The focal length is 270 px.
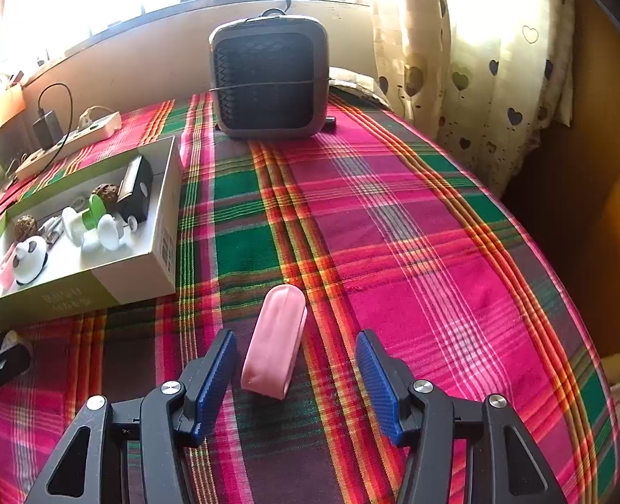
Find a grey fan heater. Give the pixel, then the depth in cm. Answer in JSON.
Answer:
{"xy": [270, 78], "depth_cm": 20.8}

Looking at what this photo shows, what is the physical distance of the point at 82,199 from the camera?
0.192 meters

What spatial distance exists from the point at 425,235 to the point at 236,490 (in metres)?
0.186

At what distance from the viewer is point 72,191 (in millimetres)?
186

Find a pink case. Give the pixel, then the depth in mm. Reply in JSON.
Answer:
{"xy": [274, 343], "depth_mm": 103}

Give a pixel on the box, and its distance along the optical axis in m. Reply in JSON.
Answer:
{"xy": [139, 276], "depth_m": 0.116}

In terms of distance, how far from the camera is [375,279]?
0.150 meters

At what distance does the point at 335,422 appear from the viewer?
0.099 meters

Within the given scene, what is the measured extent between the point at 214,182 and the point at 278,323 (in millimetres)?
151

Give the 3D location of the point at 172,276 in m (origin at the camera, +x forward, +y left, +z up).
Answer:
(0.134, 0.076, -0.013)

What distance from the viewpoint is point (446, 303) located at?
14.0 cm

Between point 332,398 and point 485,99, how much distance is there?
2.562 feet

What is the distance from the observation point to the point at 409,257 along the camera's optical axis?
16.2 centimetres

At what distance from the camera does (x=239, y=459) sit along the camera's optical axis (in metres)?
0.085

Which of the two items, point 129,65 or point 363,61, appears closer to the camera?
point 129,65

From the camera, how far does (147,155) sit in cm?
20.0

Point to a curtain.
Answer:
[470,62]

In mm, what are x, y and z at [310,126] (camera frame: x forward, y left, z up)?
(244, -2, 124)

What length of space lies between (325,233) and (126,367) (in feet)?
0.472

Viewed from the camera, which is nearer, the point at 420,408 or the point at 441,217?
the point at 420,408

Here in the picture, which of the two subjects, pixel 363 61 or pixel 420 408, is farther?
pixel 363 61
